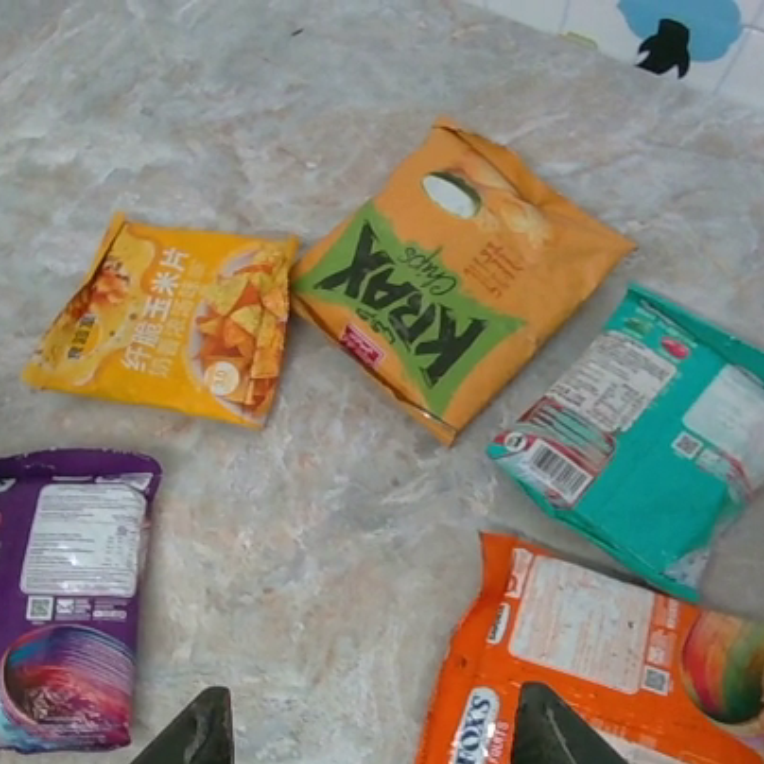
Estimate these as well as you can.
After trading the spots of the teal packet at (651, 443) and the purple packet at (17, 651), which way would the purple packet at (17, 651) have moved in the picture, left or right? Right.
With the photo rotated by two full turns, is the purple packet at (17, 651) to the left or right of the teal packet at (651, 443)? Left.
